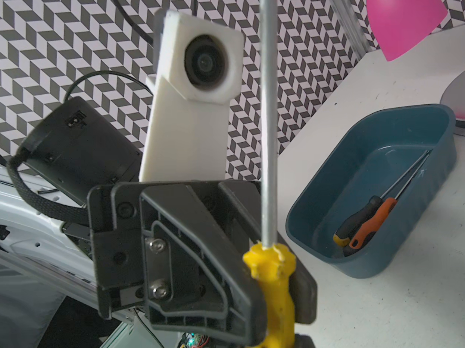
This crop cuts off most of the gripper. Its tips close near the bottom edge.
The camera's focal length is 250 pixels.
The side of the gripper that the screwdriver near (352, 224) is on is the right.
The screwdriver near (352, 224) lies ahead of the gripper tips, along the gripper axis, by 9.2 inches.
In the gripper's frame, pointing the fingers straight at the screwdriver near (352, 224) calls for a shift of 5.2 inches right and 3.6 inches down.
